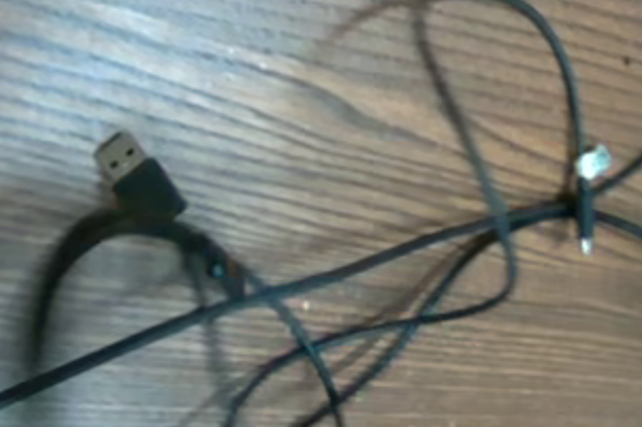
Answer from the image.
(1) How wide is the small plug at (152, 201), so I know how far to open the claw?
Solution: 0.6 in
